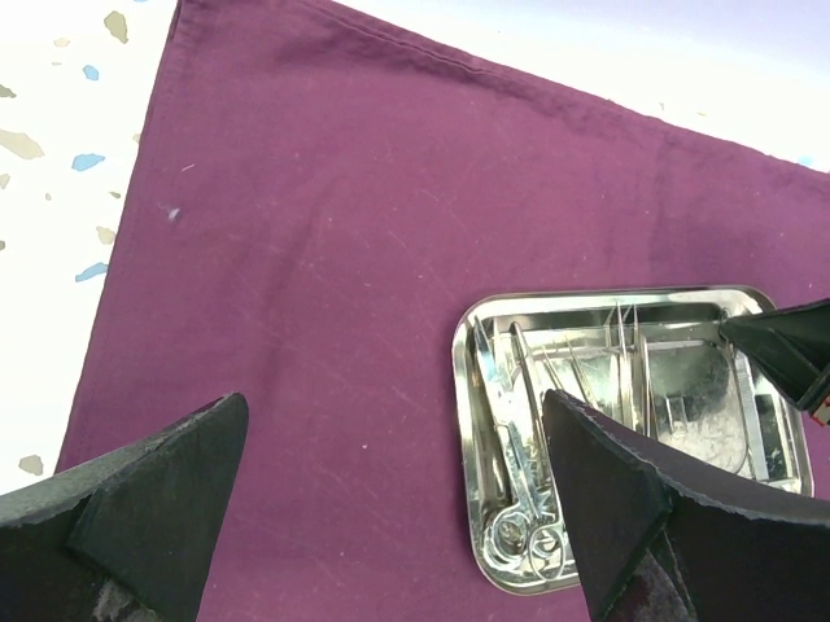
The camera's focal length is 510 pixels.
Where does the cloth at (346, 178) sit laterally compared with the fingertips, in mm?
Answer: 34 mm to the left.
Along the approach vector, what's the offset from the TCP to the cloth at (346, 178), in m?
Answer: 0.169 m.
